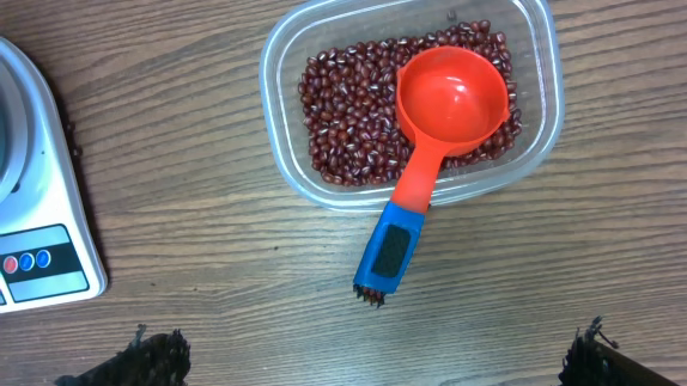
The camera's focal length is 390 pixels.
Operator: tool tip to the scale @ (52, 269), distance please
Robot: 328 mm.
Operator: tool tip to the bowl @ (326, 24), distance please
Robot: 189 mm.
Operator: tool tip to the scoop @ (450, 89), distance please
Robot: 188 mm.
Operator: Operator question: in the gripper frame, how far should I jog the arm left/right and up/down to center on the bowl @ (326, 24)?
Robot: Left by 31 mm / up by 77 mm.
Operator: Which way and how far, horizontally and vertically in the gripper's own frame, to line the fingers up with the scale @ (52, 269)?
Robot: Left by 257 mm / down by 94 mm.
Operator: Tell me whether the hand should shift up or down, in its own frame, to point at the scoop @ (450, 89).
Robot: Up.
